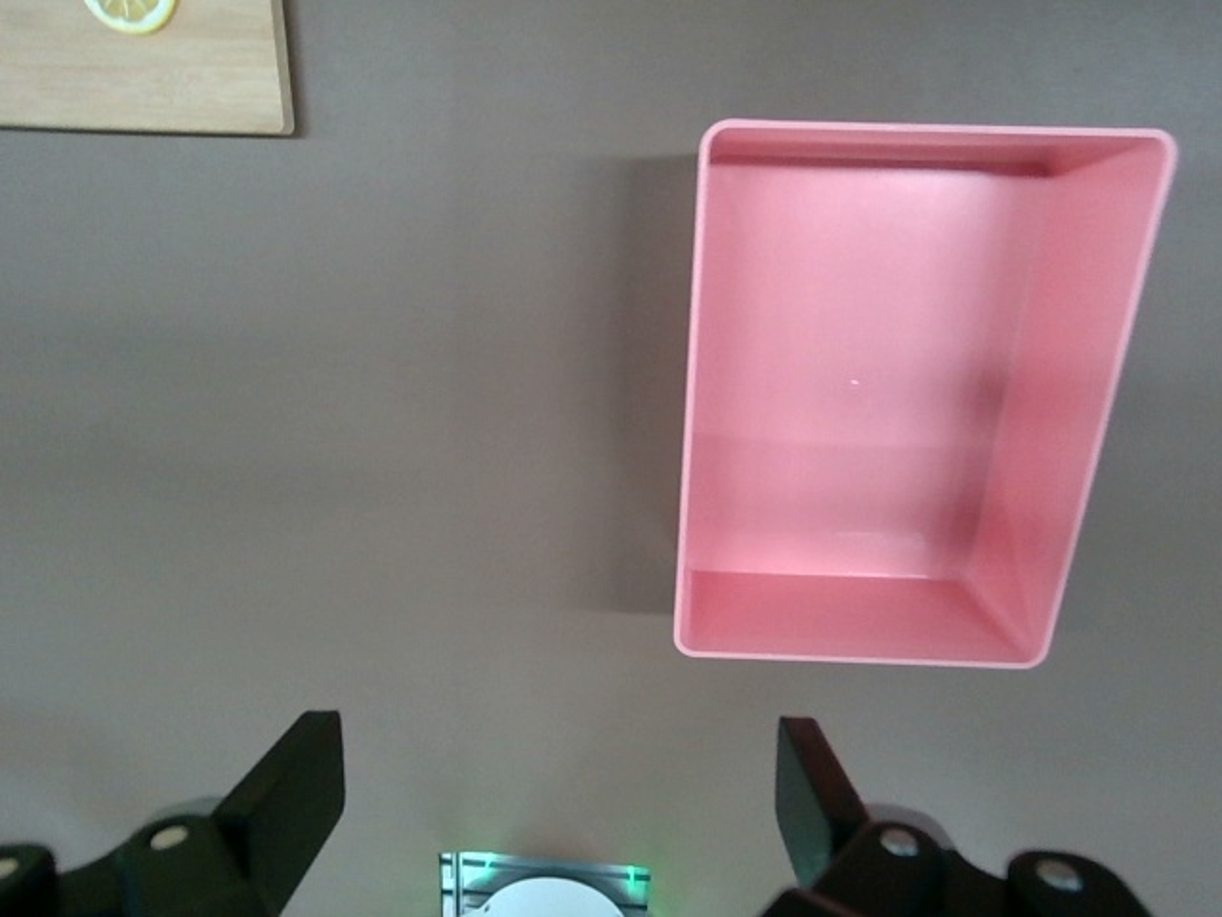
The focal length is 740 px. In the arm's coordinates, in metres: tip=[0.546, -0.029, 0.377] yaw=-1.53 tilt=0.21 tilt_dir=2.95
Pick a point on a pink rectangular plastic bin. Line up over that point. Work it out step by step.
Pink rectangular plastic bin: pixel (913, 295)
Spot straight below the gripper: (621, 377)
Error right in the image: about 0.197 m
Error up in the image: about 0.058 m
Image right, in the arm's axes = (cos(yaw), sin(yaw)) = (cos(-1.53), sin(-1.53)) = (0.041, -0.999)
Image up, in the arm's axes = (-sin(yaw), cos(yaw)) = (0.999, 0.041)
Move = error right * image right + error up * image up = 0.197 * (0.041, -0.999) + 0.058 * (0.999, 0.041) = (0.066, -0.194) m
Goal = tip + move = (0.546, -0.029) + (0.066, -0.194) = (0.612, -0.223) m
Length of the move = sqrt(0.066^2 + (-0.194)^2) = 0.205 m
Lined up to begin with (within 0.02 m)? 0.205 >= 0.02, so no
